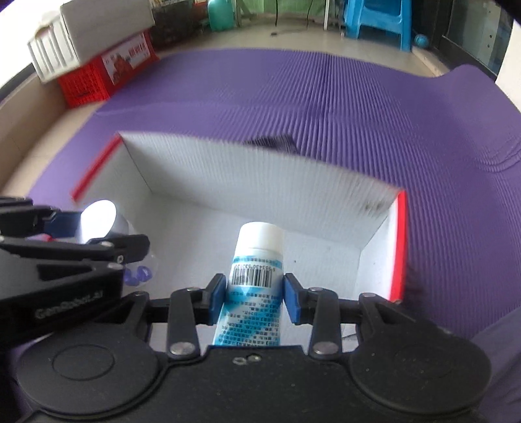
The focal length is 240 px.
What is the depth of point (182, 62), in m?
0.668
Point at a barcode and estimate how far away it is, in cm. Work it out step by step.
Location: (246, 275)
Edges: (232, 273), (271, 277)
Size in the image = √((271 − 232)² + (277 − 273)²) = 39 px
Actual size ≈ 2.3 cm
Distance from the camera = focal length × actual size / size in the image = 240 × 2.3 / 39 = 14.2 cm
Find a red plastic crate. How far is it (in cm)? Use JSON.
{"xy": [89, 84], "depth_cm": 55.1}
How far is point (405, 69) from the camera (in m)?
0.637
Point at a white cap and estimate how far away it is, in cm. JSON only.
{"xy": [261, 235], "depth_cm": 14.7}
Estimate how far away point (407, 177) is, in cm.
32.9
